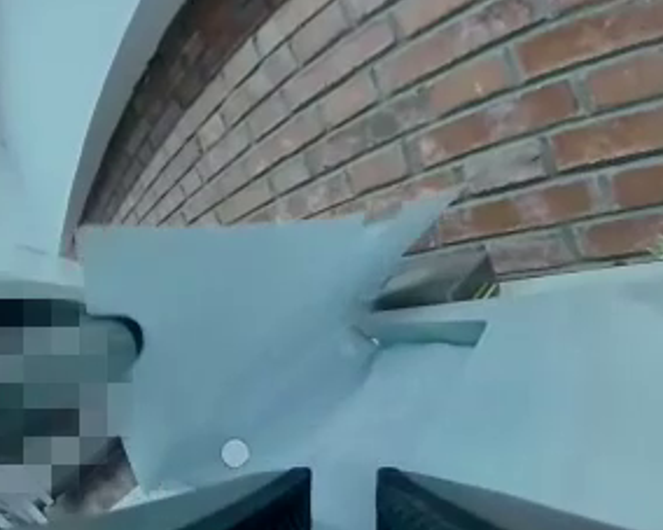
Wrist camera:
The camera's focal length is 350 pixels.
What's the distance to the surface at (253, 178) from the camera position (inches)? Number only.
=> 29.4
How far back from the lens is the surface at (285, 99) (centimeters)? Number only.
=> 60.5
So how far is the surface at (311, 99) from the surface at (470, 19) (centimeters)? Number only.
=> 28.1
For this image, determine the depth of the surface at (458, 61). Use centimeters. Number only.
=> 40.8
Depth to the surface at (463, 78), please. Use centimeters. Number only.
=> 41.4
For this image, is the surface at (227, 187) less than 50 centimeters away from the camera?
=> nope
